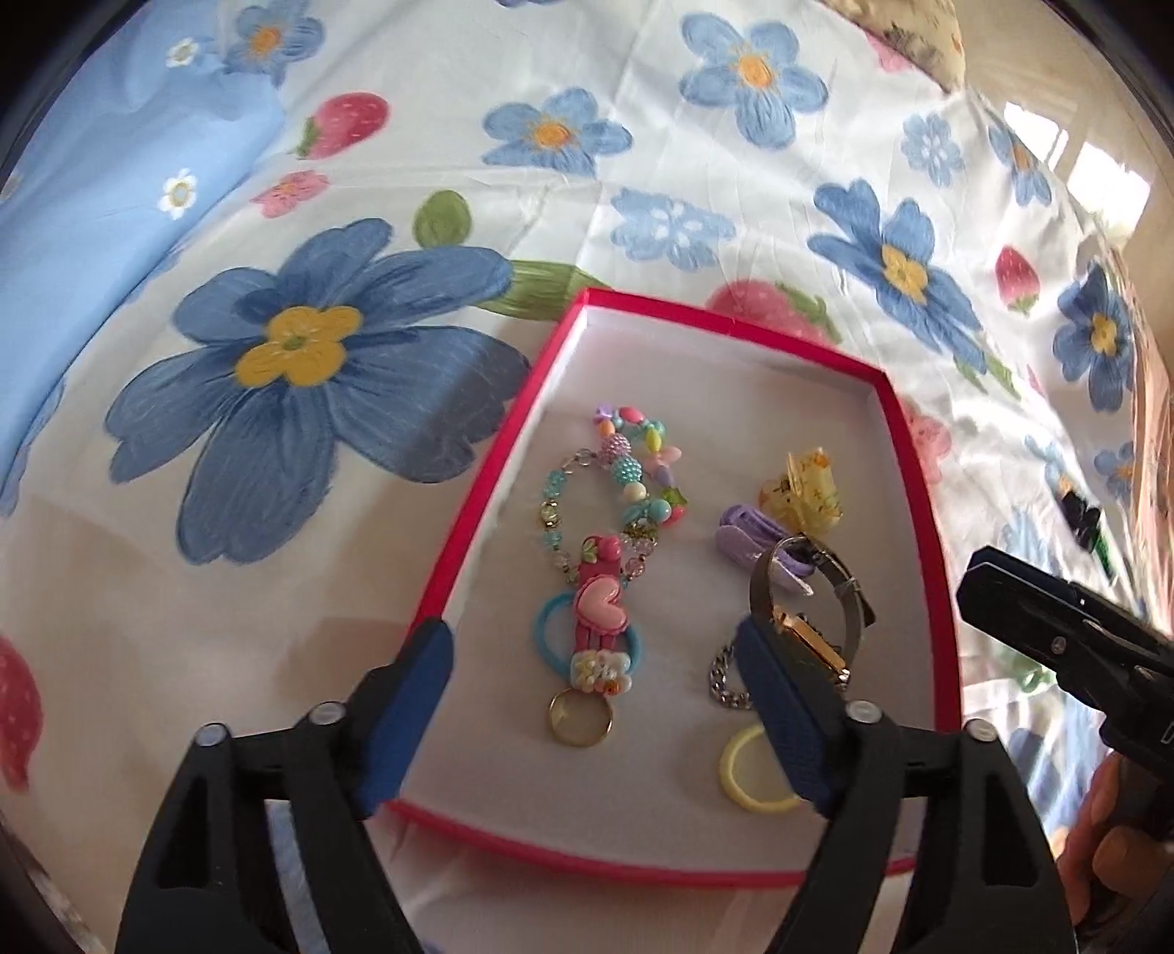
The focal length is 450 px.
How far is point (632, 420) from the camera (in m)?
0.221
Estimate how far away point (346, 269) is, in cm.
25.2
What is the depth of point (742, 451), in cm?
22.9
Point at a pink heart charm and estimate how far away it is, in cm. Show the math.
Position in the image: (596, 601)
Edge pixels: (593, 579), (606, 636)
Apparent span = sqrt((606 - 593)**2 + (636 - 579)**2) = 58 px
Real span ~ 2.1 cm
Depth = focal length * real span / apparent span = 450 * 2.1 / 58 = 16.3 cm
